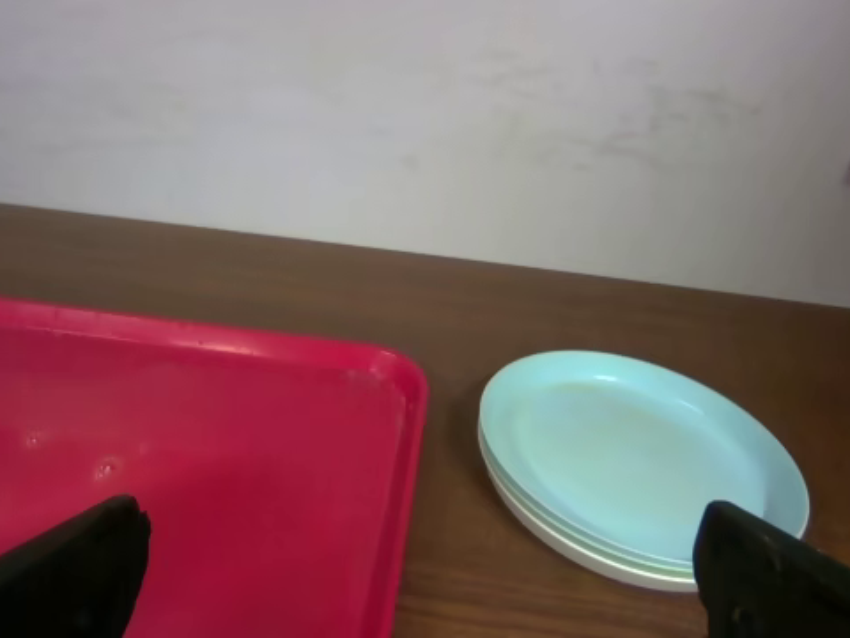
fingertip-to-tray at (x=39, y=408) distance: 356 millimeters.
